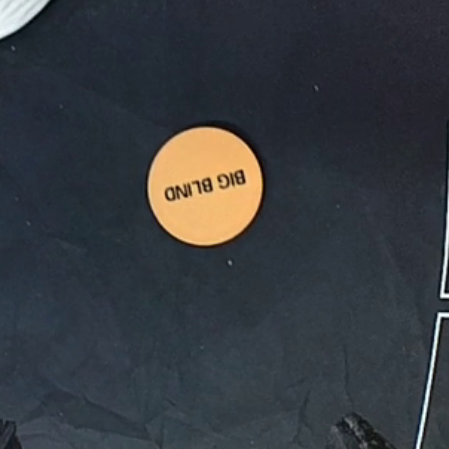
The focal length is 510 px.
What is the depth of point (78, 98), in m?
0.235
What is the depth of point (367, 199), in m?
0.192
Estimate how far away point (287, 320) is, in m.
0.197
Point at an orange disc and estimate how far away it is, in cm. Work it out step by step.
Location: (205, 182)
Endpoints: (164, 146), (246, 228)
Apparent size = √((246 − 164)² + (228 − 146)²) = 116 px
Real size ≈ 4.9 cm
Depth = focal length × real size / apparent size = 510 × 4.9 / 116 = 21.5 cm
